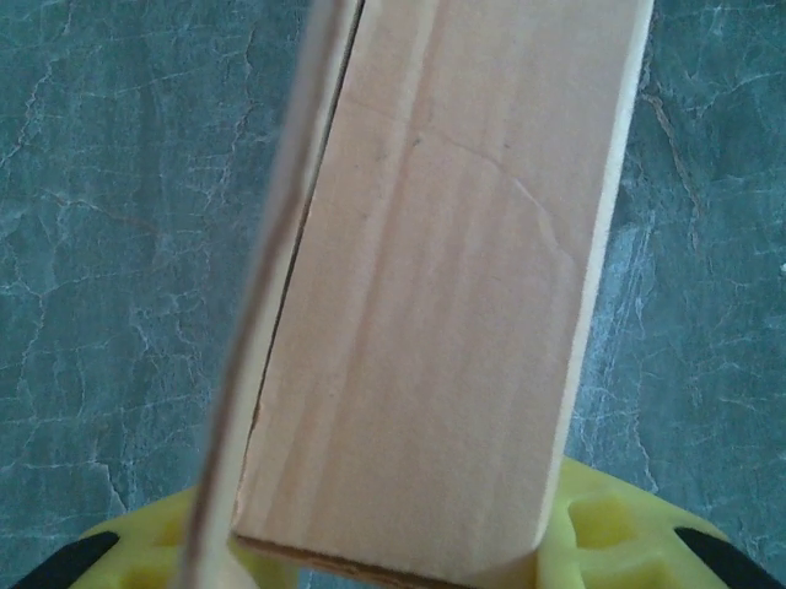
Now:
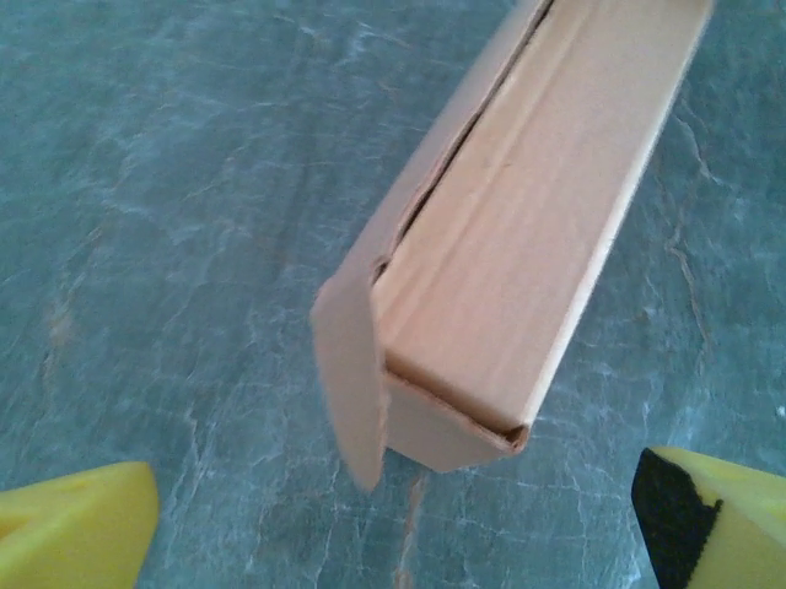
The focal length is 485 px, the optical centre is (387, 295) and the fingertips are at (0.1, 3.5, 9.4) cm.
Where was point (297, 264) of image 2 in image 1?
[174, 230]
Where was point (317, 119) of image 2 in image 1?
[141, 11]
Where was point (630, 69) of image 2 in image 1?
out of view
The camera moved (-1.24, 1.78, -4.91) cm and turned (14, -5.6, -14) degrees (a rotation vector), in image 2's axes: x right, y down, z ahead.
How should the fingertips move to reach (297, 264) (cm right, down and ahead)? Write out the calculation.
Same point in image 1: (174, 230)
Lens distortion: small
Without the rotation = (174, 230) rotated by (-14, 5.6, 14) degrees = (237, 307)
Shift in x = 237 − 297 = -60 px
Pixels from centre = 237 − 387 = -150 px
Depth = (focal length × move right − pixels from centre × move ahead) ÷ shift = (485 × (-1.24) − (-150) × (-4.91)) ÷ (-60) = (-601.4 − 736.5) ÷ (-60) = -1337.9 ÷ (-60) = 22.3 cm
Right of the camera = (x − centre x) × depth ÷ focal length = (297 − 387) × 22.3 ÷ 485 = -4.1 cm
Down from the camera = (y − centre y) × depth ÷ focal length = (264 − 295) × 22.3 ÷ 485 = -1.4 cm
Offset = (right, down, depth) − fingertips = (-4.1, -1.4, 22.3) − (0.1, 3.5, 9.4) = (-4.2, -4.9, 12.9) cm
Between the fingers? no
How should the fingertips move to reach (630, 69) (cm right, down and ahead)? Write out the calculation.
Same point in image 1: out of view, so can't triangulate
Depth by eye ≈ 12.2 cm
Right of the camera = (x − centre x) × depth ÷ focal length = (630 − 387) × 12.2 ÷ 485 = 6.1 cm
Down from the camera = (y − centre y) × depth ÷ focal length = (69 − 295) × 12.2 ÷ 485 = -5.7 cm
Offset = (right, down, depth) − fingertips = (6.1, -5.7, 12.2) − (0.1, 3.5, 9.4) = (6.0, -9.2, 2.8) cm
Between the fingers? no
